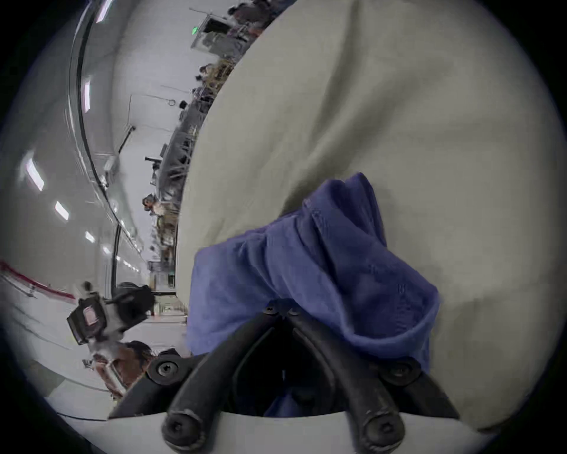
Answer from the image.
<question>How much distance separates the camera from the spot at (x=169, y=210) in centimeters?</question>
<answer>238 centimetres</answer>
<question>Camera-to-spot at (x=208, y=108) range in centimeters?</question>
<answer>380 centimetres</answer>
<question>How far are the spot at (x=208, y=108) and the spot at (x=169, y=210) from each other in centimeters?</question>
<answer>350 centimetres</answer>
<question>I want to know how far the spot at (x=168, y=110) is from the camera. Use centimeters.</question>
<answer>505 centimetres</answer>
<question>How far off is the spot at (x=163, y=207) from whoever took this picture in centimeters?</question>
<answer>226 centimetres</answer>
<question>How far from the camera would you say the spot at (x=213, y=97) is in centimeters?</question>
<answer>359 centimetres</answer>
<question>How far away from the viewer does the spot at (x=159, y=189) sit in centimeters?</question>
<answer>119 centimetres</answer>
<question>distance from camera to the spot at (x=154, y=136) in centimeters?</question>
<answer>605 centimetres</answer>
